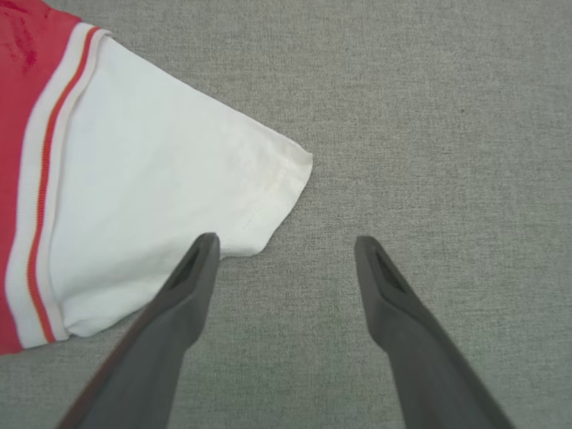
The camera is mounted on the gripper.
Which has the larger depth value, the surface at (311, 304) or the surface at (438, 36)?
The surface at (438, 36).
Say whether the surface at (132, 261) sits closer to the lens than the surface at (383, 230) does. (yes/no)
Yes.
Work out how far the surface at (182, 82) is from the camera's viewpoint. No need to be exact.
Approximately 0.17 m.
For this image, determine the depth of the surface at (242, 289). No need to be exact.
Approximately 0.16 m.
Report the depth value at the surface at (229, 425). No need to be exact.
Approximately 0.15 m.
